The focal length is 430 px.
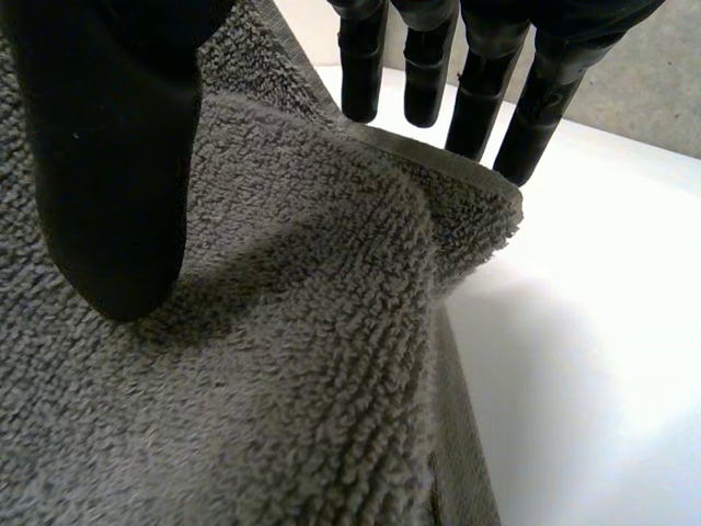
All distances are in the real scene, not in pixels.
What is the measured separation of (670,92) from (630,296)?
0.425 meters

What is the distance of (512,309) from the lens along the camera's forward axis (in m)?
0.197

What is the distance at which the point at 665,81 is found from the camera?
1.629ft

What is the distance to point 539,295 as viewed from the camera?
0.207 metres

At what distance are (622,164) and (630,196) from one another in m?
0.102

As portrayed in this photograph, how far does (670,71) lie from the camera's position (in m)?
0.491

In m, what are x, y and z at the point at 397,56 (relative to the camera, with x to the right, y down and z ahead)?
(0.095, -0.384, 0.814)

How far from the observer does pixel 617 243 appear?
0.866 feet

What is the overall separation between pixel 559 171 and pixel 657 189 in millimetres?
84

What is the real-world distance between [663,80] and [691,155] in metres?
0.093

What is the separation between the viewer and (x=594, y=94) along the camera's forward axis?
56.0 cm

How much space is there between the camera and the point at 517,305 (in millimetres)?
200

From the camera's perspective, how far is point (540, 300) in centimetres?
20.4

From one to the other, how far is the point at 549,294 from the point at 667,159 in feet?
1.266

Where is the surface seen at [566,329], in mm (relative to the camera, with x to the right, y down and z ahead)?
(96, 30, 187)

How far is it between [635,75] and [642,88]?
0.018m

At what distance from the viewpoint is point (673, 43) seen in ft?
1.586

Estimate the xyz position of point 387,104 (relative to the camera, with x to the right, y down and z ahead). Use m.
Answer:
(0.050, -0.191, 0.533)
